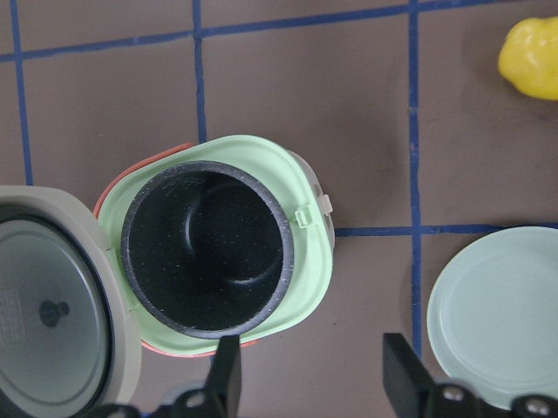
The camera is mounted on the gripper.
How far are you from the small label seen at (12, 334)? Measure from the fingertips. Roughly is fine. approximately 286mm
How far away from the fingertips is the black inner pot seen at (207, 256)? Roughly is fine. approximately 285mm
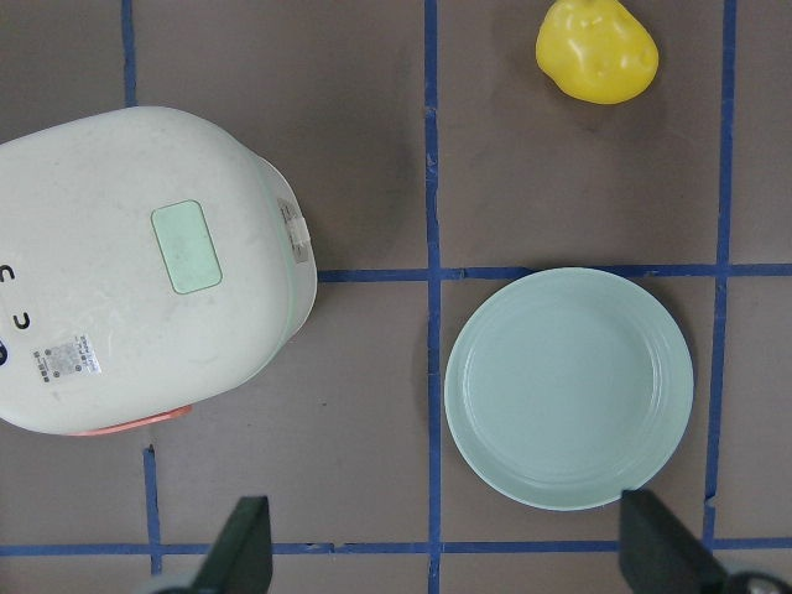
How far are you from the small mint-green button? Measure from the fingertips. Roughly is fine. approximately 207mm
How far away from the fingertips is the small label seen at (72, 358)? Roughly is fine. approximately 233mm
